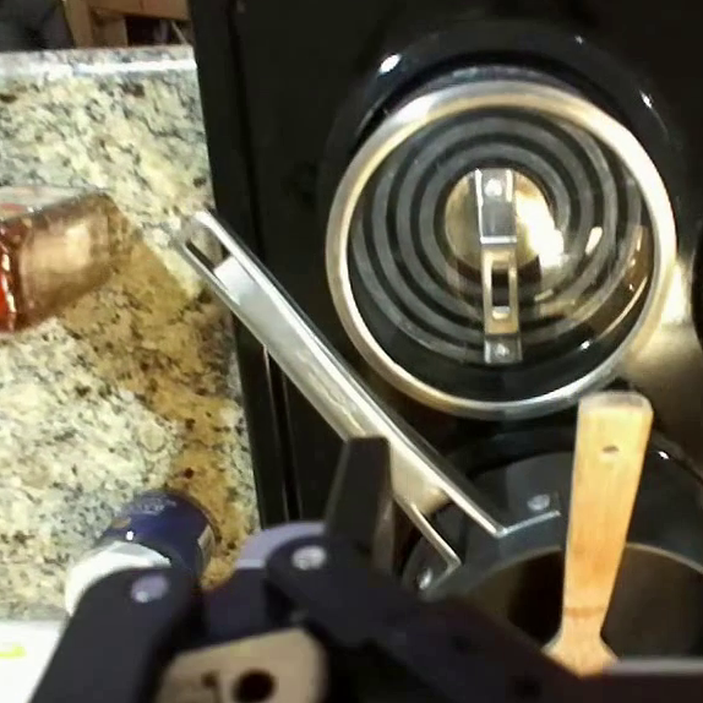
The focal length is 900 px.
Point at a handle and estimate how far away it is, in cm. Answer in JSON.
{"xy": [430, 484], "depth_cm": 39.5}
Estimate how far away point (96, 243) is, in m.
0.50
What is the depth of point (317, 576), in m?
0.11
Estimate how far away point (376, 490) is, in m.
0.13
